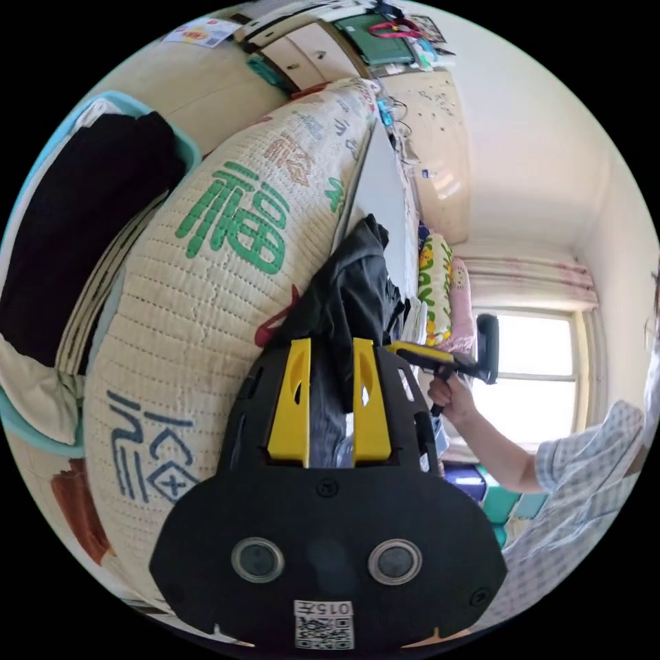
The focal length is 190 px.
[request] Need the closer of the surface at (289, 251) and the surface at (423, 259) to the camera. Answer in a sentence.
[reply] Checking the surface at (289, 251) against the surface at (423, 259), the one with less depth is the surface at (289, 251).
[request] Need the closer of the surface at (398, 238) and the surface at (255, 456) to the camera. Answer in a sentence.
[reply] Checking the surface at (398, 238) against the surface at (255, 456), the one with less depth is the surface at (255, 456).
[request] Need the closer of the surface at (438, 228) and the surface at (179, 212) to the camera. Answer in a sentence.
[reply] Checking the surface at (438, 228) against the surface at (179, 212), the one with less depth is the surface at (179, 212).
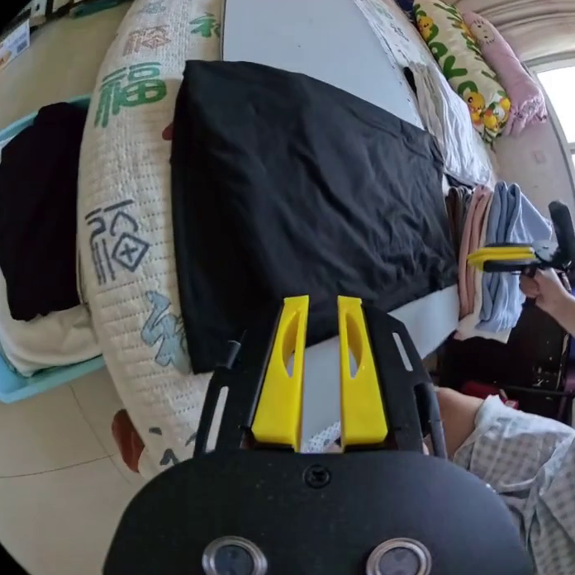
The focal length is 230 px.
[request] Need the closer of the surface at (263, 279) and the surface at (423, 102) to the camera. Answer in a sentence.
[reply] Checking the surface at (263, 279) against the surface at (423, 102), the one with less depth is the surface at (263, 279).
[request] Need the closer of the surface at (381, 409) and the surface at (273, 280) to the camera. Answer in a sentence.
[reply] Checking the surface at (381, 409) against the surface at (273, 280), the one with less depth is the surface at (381, 409).
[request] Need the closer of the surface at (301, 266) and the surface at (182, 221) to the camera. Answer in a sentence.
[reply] Checking the surface at (301, 266) against the surface at (182, 221), the one with less depth is the surface at (182, 221).
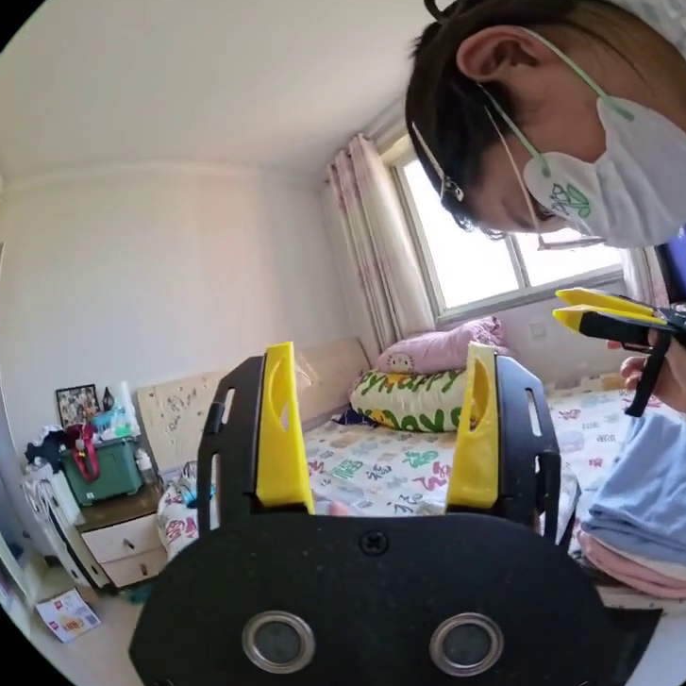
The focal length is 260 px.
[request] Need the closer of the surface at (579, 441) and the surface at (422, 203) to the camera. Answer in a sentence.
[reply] Checking the surface at (579, 441) against the surface at (422, 203), the one with less depth is the surface at (579, 441).
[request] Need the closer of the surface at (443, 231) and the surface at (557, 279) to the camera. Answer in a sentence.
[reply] Checking the surface at (443, 231) against the surface at (557, 279), the one with less depth is the surface at (557, 279).
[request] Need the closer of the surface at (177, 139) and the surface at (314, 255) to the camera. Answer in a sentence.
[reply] Checking the surface at (177, 139) against the surface at (314, 255), the one with less depth is the surface at (177, 139).
